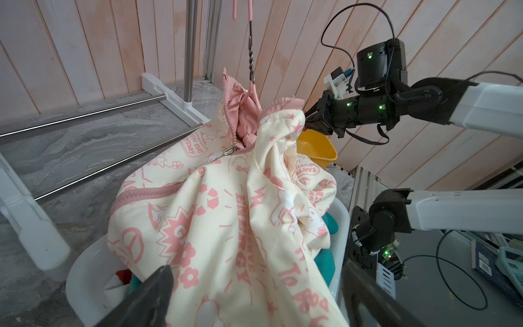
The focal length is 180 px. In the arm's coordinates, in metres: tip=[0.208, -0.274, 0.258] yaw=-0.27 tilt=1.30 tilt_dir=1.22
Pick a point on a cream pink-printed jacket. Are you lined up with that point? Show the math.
Cream pink-printed jacket: at (226, 212)
Where the gripper would land if lowered vertically: (239, 295)
Error right in the picture: about -0.016 m
Error up in the picture: about 0.055 m
Picture right, in the arm's axes = (cos(yaw), sin(yaw)) = (cos(-0.27), sin(-0.27)) = (0.964, -0.267)
Picture up, in the arm's axes = (-sin(yaw), cos(yaw)) = (0.267, 0.964)
Move = error right * picture right + error up * picture up = -0.016 * (0.964, -0.267) + 0.055 * (0.267, 0.964) = (-0.001, 0.057) m
Goal = tip + move = (0.208, -0.274) + (-0.001, 0.057) = (0.207, -0.217) m
Distance to move = sqrt((-0.001)^2 + 0.057^2) = 0.057 m
Lined up (within 0.02 m)? 0.057 >= 0.02, so no
